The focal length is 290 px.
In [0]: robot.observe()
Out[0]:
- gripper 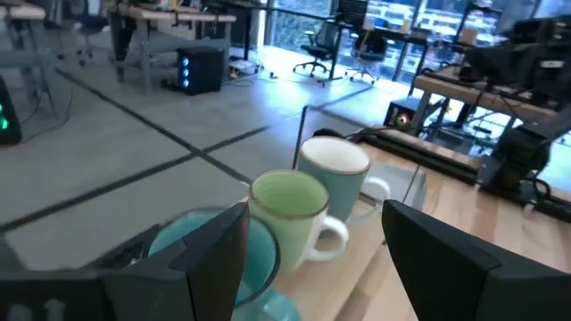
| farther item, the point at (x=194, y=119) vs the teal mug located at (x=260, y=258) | the point at (x=194, y=119) |
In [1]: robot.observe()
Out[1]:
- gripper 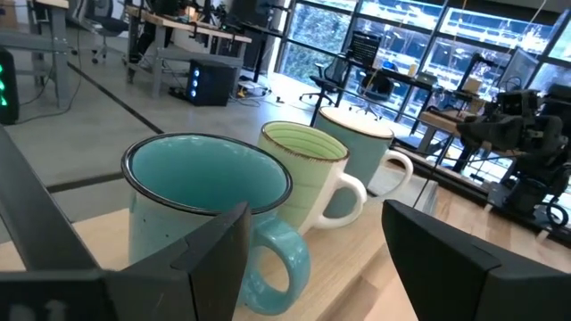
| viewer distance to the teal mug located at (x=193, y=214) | 0.5 feet |
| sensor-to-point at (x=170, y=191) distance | 0.7 feet |
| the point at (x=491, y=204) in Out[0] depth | 2.1 feet |
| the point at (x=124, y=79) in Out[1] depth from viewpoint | 11.6 feet |
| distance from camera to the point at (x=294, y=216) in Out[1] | 0.9 feet |
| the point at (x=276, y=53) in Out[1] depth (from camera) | 16.2 feet |
